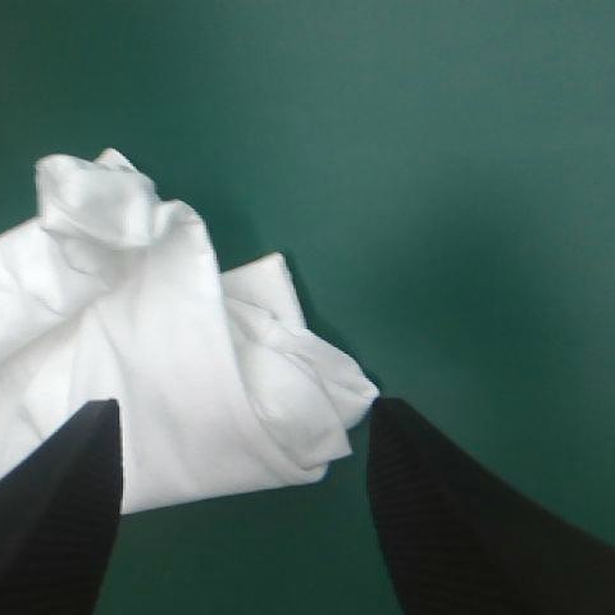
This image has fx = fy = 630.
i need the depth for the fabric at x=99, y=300 Approx. 251 millimetres.
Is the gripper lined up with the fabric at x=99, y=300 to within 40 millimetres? No.
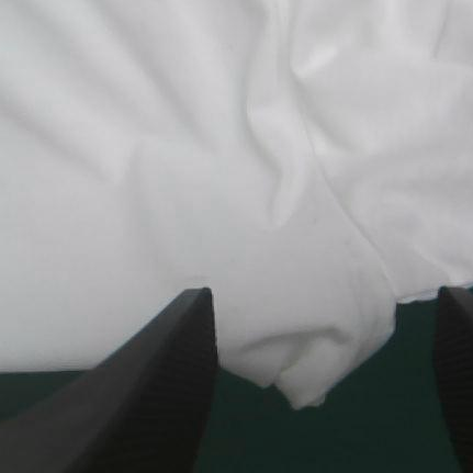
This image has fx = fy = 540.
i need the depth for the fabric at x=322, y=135 Approx. 207 millimetres.
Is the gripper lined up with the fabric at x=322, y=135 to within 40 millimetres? Yes.
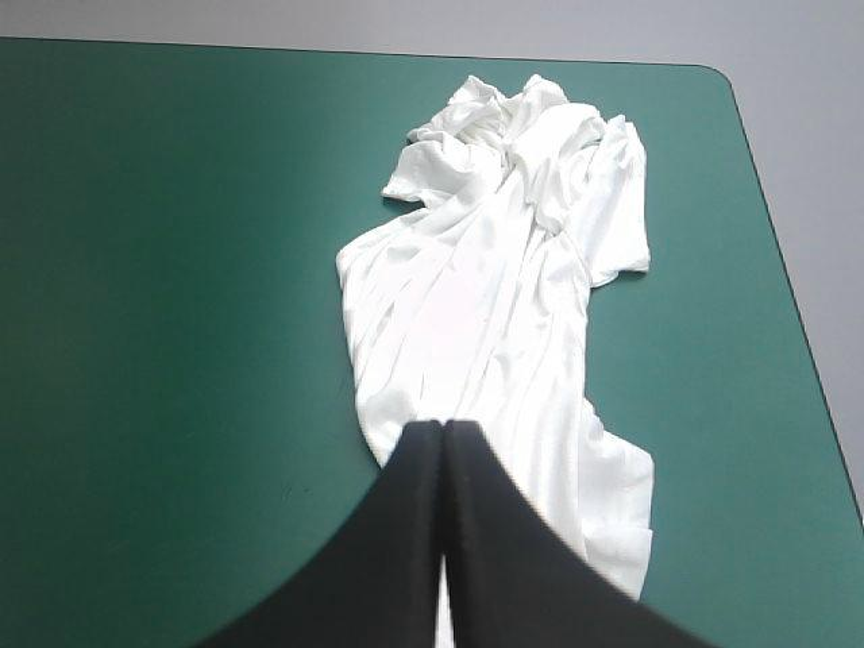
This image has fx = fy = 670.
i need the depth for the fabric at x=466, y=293 Approx. 541 millimetres.
